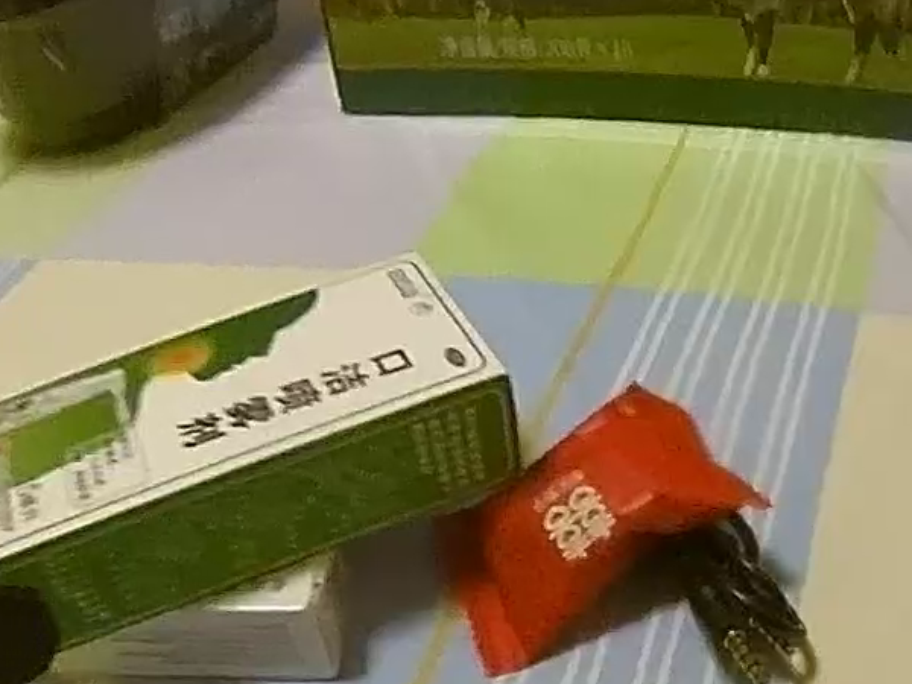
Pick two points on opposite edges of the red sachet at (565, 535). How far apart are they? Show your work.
Physical size: about 6.4 cm
Opposite edges: (463, 606), (703, 442)
Apparent size = sqrt((703 - 463)^2 + (606 - 442)^2) = 291 px
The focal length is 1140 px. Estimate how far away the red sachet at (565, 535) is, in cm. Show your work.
Depth = focal length * physical size / apparent size = 1140 * 6.4 / 291 = 25.1 cm
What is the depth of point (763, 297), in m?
0.334
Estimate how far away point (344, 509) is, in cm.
23.2
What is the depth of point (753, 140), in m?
0.405
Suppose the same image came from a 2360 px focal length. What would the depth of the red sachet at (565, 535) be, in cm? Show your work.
Depth = focal length * physical size / apparent size = 2360 * 6.4 / 291 = 51.9 cm
